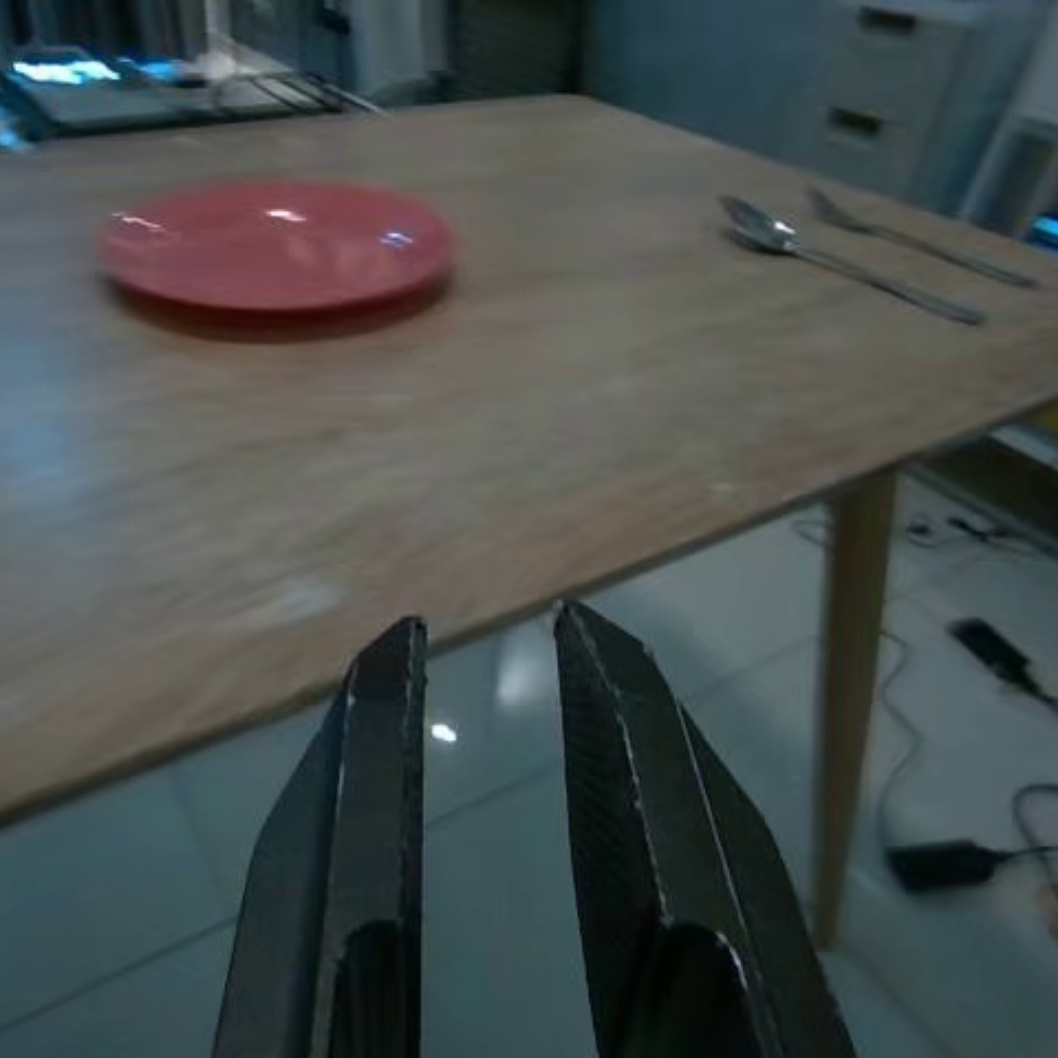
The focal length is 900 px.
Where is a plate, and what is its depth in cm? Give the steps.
Position in the image: (347, 254)
Edge pixels: (102, 247), (452, 247)
Span in pixels = 452 - 102 = 350 px
Physical span ≈ 19.8 cm
Depth = focal length · physical span / span in pixels = 900 · 19.8 / 350 = 50.9 cm
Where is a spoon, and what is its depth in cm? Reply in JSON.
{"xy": [757, 230], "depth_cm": 57.0}
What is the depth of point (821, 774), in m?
0.742
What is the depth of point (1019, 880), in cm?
97.5
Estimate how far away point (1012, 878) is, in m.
0.975
